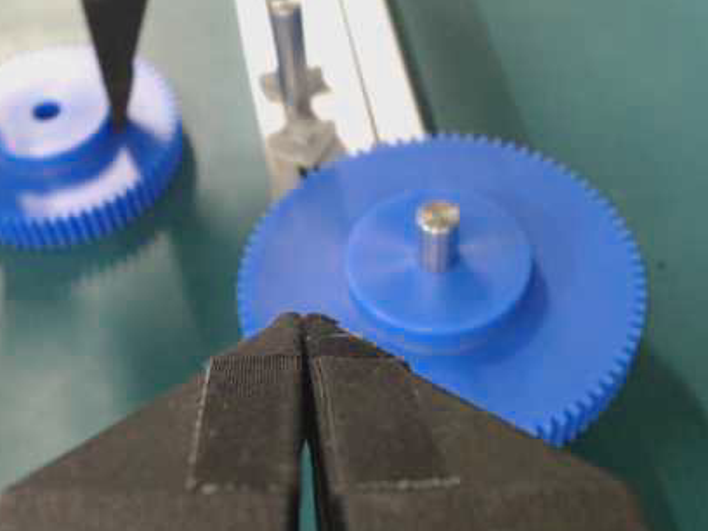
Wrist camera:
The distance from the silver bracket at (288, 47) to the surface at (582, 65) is 5.4 in.
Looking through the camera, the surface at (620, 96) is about 17.9 in away.
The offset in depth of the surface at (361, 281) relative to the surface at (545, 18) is -6.1 in.
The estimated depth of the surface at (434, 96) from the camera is 18.1 in.
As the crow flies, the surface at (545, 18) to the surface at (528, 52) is 0.9 in.
